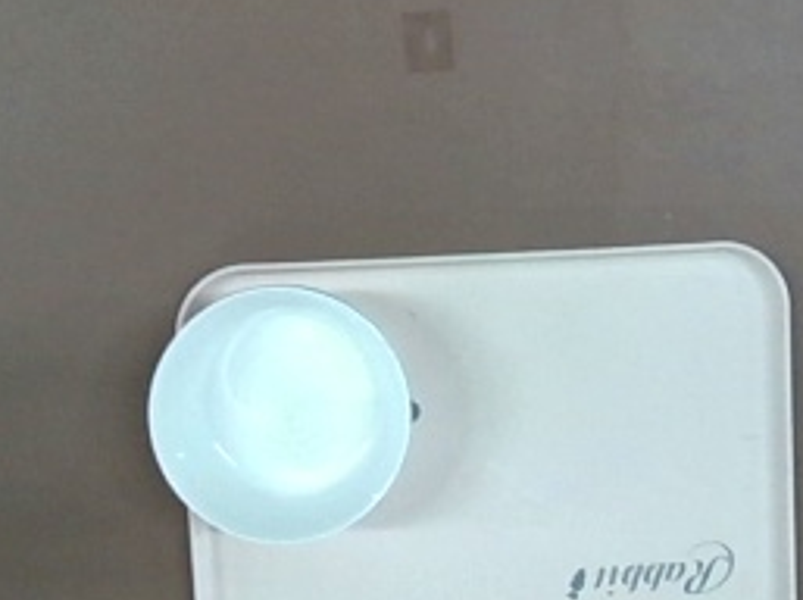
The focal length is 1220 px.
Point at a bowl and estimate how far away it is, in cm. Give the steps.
Position in the image: (279, 389)
Opposite edges: (148, 415), (410, 415)
Size in pixels = 410 − 148 = 262 px
Real size ≈ 12.1 cm
Distance from the camera = focal length × real size / size in pixels = 1220 × 12.1 / 262 = 56.3 cm
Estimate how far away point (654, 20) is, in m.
0.605
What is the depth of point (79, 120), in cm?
59.4
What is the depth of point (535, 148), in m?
0.607
